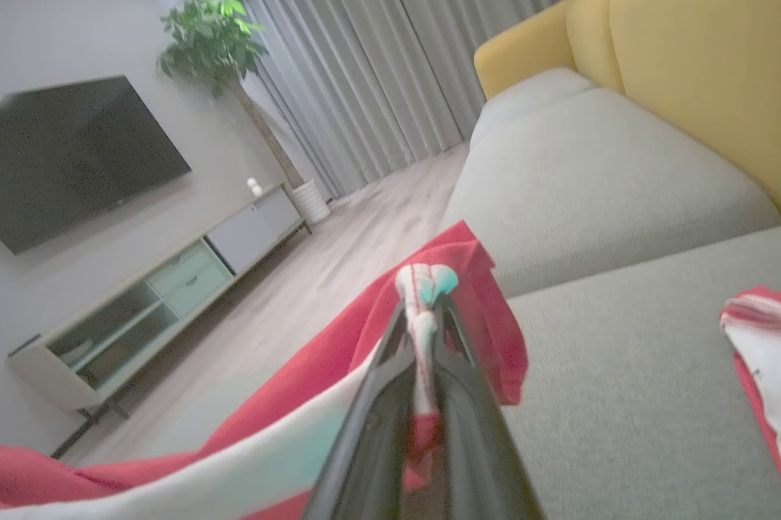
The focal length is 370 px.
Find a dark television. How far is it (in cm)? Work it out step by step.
Location: (49, 156)
Edges: (26, 92), (87, 220)
Span in pixels = sqrt((87 - 26)**2 + (220 - 92)**2) = 142 px
Real span ~ 72.6 cm
Depth = focal length * real span / span in pixels = 370 * 72.6 / 142 = 189.2 cm
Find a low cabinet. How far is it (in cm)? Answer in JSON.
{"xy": [149, 308], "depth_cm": 192.1}
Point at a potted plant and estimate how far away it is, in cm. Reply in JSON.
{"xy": [212, 35], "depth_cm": 265.0}
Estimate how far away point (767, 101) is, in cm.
46.4
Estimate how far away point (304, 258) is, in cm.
261.1
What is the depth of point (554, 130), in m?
1.025
